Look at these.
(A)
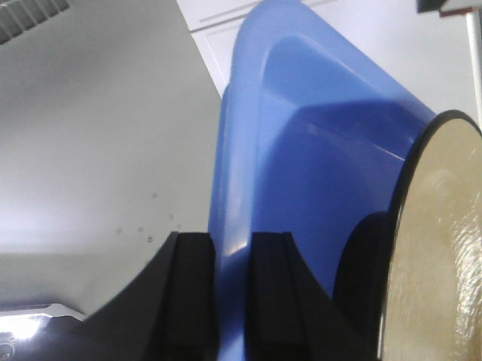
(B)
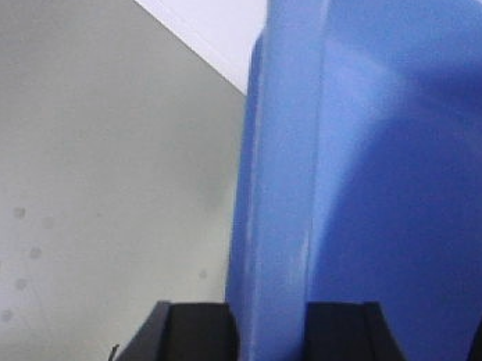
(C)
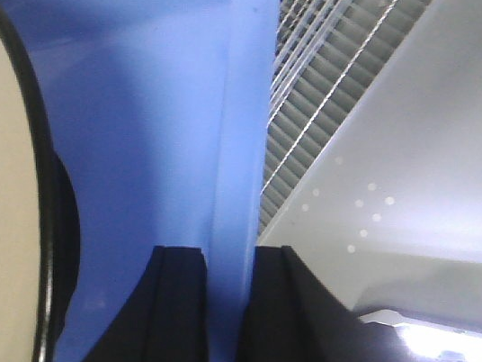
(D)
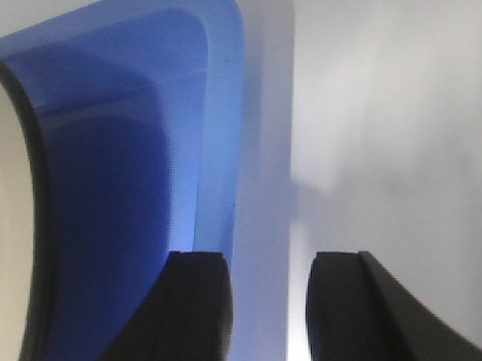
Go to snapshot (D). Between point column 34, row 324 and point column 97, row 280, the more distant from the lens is point column 97, row 280.
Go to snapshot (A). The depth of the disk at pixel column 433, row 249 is 189 millimeters.
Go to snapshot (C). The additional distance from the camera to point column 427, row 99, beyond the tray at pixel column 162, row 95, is 831 millimeters.
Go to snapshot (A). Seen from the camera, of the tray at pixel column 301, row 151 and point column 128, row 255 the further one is point column 128, row 255.
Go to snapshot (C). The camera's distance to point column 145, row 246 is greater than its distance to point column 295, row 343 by 106 millimeters.
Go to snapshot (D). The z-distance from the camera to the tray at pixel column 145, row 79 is 223 millimeters.
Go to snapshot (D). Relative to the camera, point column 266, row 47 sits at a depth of 205 millimeters.
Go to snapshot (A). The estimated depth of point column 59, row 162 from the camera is 1035 millimeters.
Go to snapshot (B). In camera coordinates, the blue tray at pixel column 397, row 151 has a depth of 194 millimeters.
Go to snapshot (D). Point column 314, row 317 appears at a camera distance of 99 millimeters.
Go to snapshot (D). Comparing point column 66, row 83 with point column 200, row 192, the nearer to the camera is point column 200, row 192.
